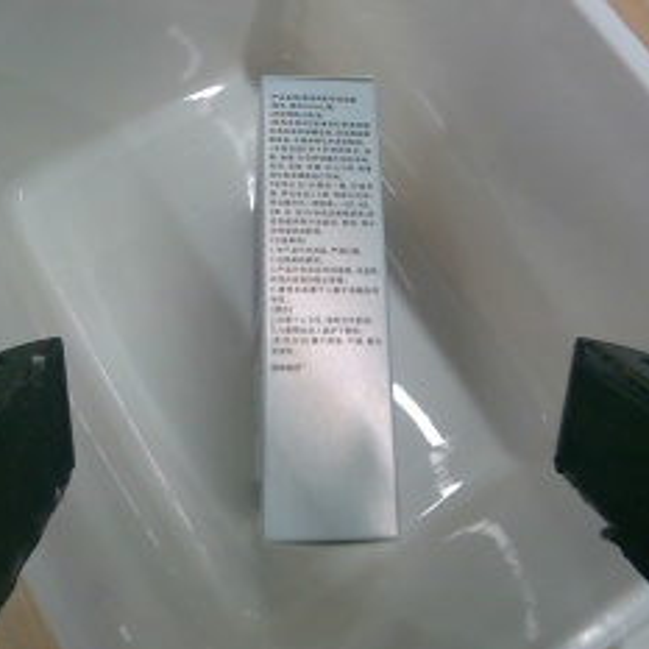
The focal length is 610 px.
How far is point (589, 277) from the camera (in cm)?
20.4
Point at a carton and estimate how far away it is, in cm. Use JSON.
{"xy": [321, 305], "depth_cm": 16.7}
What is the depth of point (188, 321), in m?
0.26
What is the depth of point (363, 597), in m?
0.23
